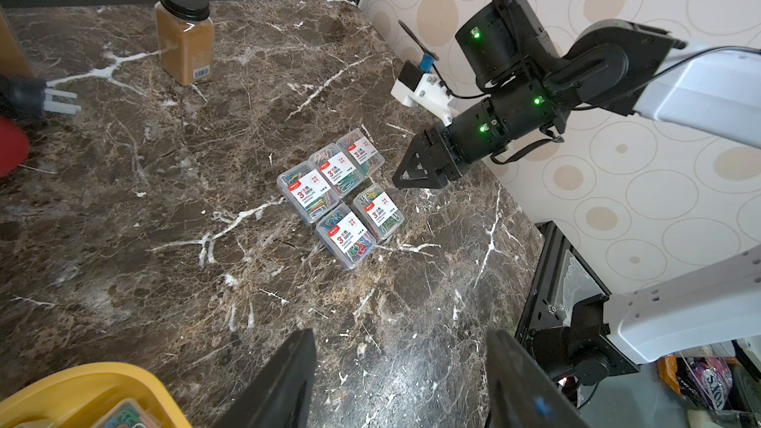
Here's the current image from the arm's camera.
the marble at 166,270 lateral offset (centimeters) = left: 23
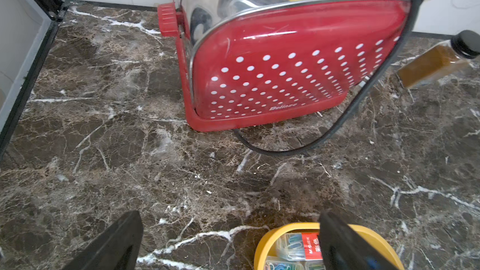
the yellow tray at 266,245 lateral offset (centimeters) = right: 4
